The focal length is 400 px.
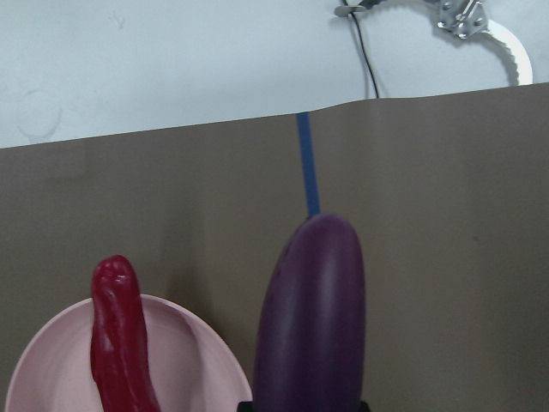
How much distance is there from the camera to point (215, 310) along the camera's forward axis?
0.33 m

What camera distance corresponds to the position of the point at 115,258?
289mm

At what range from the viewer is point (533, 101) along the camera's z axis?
0.32 meters

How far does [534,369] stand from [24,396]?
406 millimetres

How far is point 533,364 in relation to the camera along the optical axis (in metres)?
0.30

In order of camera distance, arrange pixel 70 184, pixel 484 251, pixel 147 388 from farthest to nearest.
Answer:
pixel 70 184
pixel 484 251
pixel 147 388

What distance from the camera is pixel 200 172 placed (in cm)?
34.2

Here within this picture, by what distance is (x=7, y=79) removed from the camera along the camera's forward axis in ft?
1.55

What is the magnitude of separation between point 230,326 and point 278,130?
0.554 ft

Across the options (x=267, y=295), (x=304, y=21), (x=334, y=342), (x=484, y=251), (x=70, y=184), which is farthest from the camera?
(x=304, y=21)

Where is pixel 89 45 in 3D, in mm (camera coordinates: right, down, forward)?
(-218, -191, 469)

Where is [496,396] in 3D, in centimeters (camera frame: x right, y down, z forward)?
(16.9, 14.4, 30.2)

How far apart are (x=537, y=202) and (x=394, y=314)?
143 millimetres

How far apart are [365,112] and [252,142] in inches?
3.85

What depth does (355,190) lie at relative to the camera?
0.33 meters

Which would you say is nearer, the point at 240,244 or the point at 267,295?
the point at 267,295

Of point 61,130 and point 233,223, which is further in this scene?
point 61,130

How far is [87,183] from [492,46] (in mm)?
412

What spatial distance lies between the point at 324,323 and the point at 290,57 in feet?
1.21

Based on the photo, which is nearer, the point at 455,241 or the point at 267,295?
the point at 267,295

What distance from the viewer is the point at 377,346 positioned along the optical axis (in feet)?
1.03

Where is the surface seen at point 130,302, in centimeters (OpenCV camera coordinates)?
(-10.1, 6.7, 28.1)

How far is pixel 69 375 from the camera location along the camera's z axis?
32.9cm
